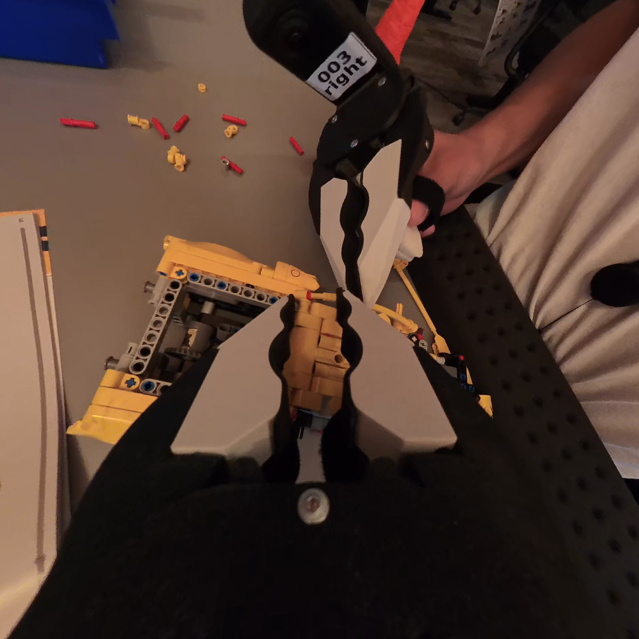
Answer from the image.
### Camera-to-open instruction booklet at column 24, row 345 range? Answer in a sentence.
It's about 16.4cm away.

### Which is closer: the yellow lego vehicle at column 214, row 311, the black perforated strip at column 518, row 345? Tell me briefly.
The yellow lego vehicle, by the look of it.

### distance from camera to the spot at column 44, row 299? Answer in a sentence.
Its depth is about 17.6cm.

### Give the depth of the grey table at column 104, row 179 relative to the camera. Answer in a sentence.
I'd estimate 22.0cm.

